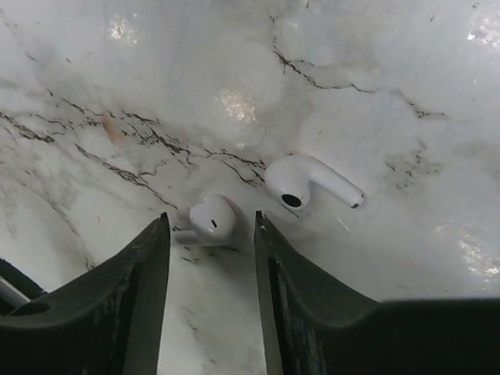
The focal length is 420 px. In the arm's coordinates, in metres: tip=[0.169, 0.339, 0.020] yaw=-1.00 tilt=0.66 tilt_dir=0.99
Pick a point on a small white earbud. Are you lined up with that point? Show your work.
Small white earbud: pixel (212, 218)
Spot straight below the gripper: (212, 229)
Offset right in the image ≈ 0.000 m
Offset up in the image ≈ 0.005 m
Image right, in the arm's axes = (cos(yaw), sin(yaw)) = (cos(-1.00), sin(-1.00)) = (0.540, -0.841)
Image up, in the arm's axes = (-sin(yaw), cos(yaw)) = (0.841, 0.540)
Move = offset right * image right + offset up * image up = 0.000 * (0.540, -0.841) + 0.005 * (0.841, 0.540) = (0.004, 0.003) m
New position = tip + move = (0.169, 0.339) + (0.004, 0.003) = (0.173, 0.342) m
Distance to move = sqrt(0.004^2 + 0.003^2) = 0.005 m
Lined up (within 0.02 m)? 0.005 < 0.02, so yes
